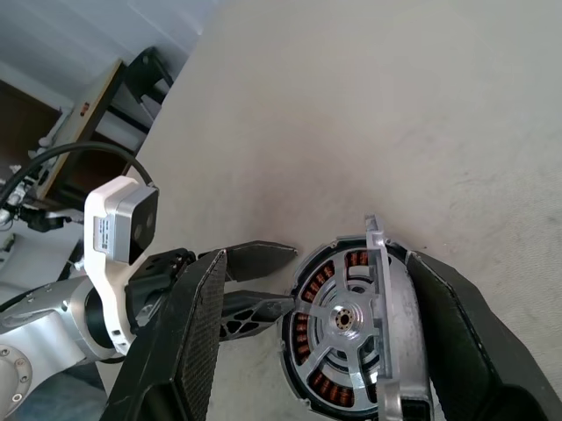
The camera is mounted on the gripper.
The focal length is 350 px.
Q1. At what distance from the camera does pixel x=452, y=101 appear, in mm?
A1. approx. 200 mm

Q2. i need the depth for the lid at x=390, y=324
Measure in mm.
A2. approx. 77 mm

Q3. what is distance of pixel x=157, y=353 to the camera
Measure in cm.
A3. approx. 6.5 cm

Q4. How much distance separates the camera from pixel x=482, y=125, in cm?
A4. approx. 18.1 cm

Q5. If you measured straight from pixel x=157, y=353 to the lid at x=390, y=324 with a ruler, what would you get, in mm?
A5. approx. 50 mm

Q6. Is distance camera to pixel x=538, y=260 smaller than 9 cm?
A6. no

